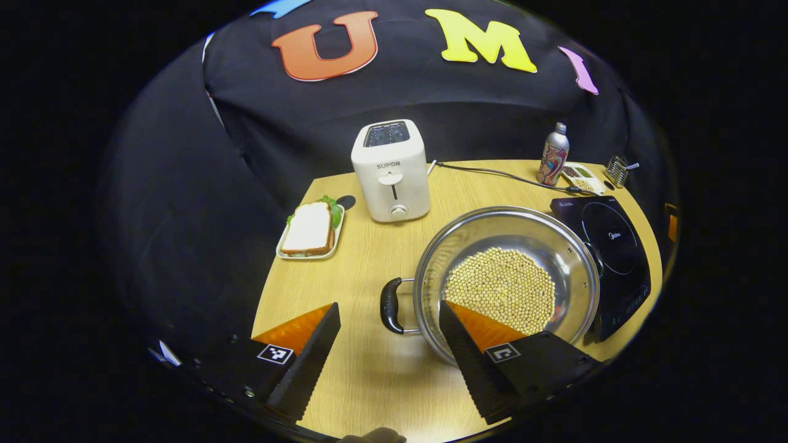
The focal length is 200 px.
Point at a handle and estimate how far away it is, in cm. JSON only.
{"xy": [389, 303], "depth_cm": 21.9}
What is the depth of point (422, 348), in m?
0.21
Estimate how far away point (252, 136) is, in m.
0.45
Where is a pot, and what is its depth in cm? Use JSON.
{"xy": [496, 226], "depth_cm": 27.1}
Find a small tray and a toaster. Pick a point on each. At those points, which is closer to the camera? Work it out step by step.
Small tray: pixel (283, 256), depth ≈ 35.1 cm
Toaster: pixel (386, 154), depth ≈ 28.3 cm
Comparison: 28.3 < 35.1
Answer: toaster
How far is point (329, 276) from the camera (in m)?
0.32
